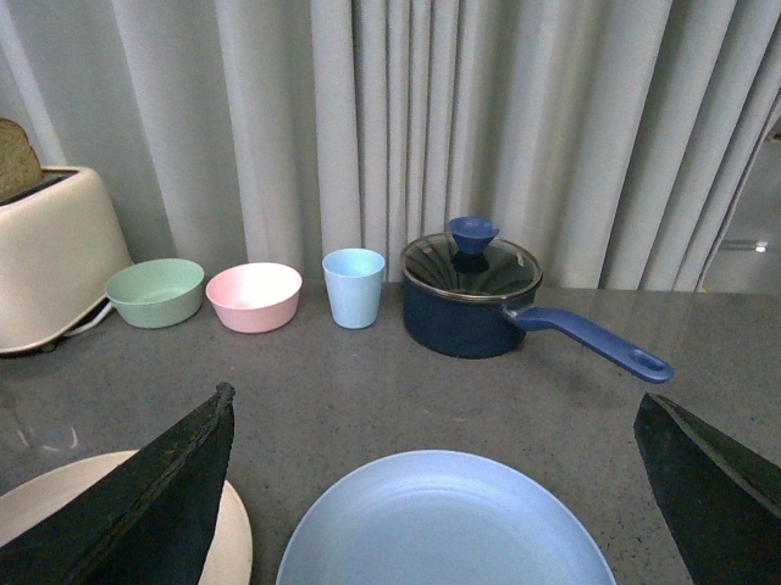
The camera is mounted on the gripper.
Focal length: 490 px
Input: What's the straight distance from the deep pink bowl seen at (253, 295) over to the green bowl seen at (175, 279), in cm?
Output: 11.7 cm
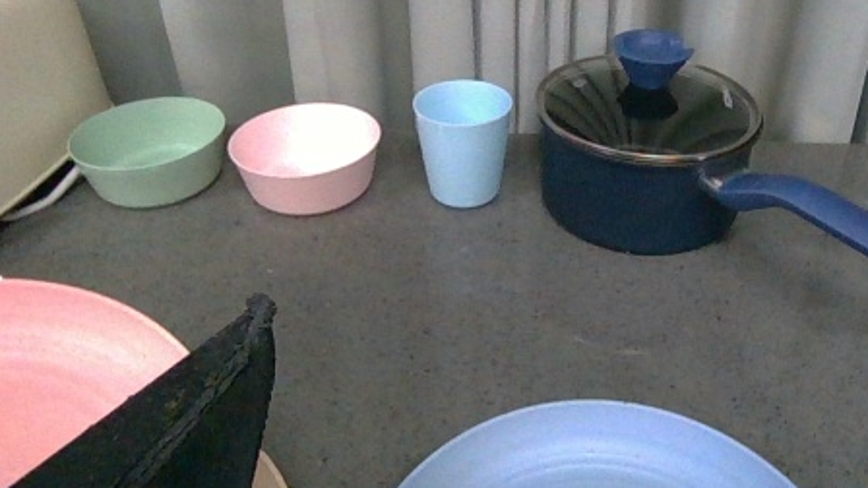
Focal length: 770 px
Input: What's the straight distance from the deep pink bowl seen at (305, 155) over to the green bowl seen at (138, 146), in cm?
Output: 14.4 cm
